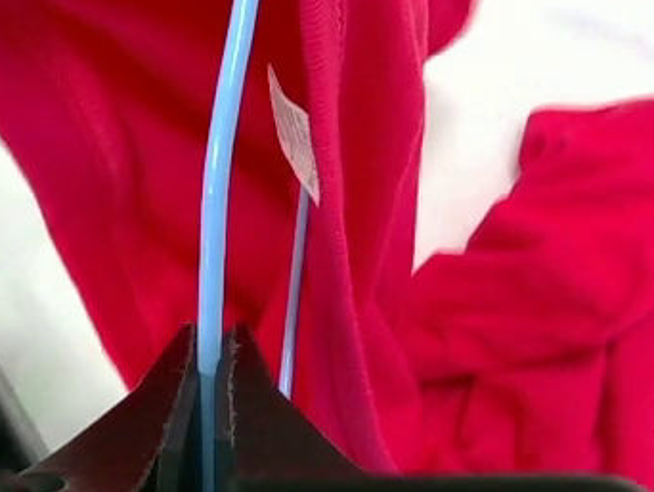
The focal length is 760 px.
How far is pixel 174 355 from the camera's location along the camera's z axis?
0.123 meters

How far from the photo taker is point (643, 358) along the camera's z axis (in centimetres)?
35.7

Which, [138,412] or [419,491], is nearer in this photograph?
[419,491]

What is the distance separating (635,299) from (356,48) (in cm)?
26.0

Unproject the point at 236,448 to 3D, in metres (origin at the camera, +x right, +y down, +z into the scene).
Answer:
(-0.010, 0.023, 0.085)

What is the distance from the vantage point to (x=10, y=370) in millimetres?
504

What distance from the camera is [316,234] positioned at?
0.150m

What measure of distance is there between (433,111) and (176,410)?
1.335 feet

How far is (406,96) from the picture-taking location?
159 mm

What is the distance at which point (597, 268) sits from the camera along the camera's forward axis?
1.202 ft

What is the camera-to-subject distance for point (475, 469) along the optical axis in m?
0.349

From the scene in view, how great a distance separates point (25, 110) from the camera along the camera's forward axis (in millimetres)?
147

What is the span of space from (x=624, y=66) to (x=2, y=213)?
460 millimetres

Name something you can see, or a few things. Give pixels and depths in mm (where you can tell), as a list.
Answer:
- cloth [104, 67]: 147 mm
- pale blue hanger [232, 106]

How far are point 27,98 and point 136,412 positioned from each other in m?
0.079

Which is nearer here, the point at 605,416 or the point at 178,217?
the point at 178,217

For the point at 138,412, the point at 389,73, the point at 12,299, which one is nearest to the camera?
the point at 138,412

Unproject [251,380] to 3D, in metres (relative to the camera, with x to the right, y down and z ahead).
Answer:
(-0.011, 0.020, 0.111)
